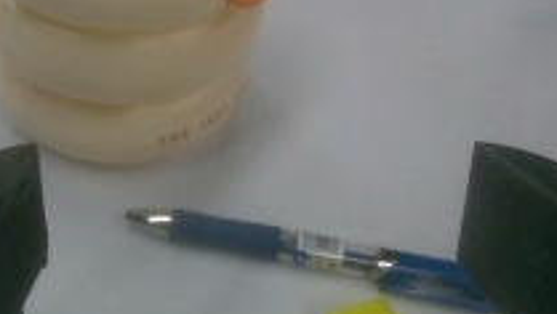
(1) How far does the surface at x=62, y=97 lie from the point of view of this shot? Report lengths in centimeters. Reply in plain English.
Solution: The range from the camera to the surface at x=62, y=97 is 18.3 centimeters.
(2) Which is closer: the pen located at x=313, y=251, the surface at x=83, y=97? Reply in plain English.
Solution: The nearer to the camera, of the pen located at x=313, y=251 and the surface at x=83, y=97, is the surface at x=83, y=97.
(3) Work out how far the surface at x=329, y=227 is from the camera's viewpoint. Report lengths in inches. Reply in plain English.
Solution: The depth of the surface at x=329, y=227 is 8.8 inches.
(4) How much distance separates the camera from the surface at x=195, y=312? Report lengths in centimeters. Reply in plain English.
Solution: The surface at x=195, y=312 lies at roughly 19.0 centimeters from the camera.
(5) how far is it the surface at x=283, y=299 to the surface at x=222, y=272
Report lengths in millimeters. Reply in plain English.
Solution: The straight-line distance between the surface at x=283, y=299 and the surface at x=222, y=272 is 23 millimeters.
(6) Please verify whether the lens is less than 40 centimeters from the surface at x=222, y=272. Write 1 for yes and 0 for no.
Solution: 1
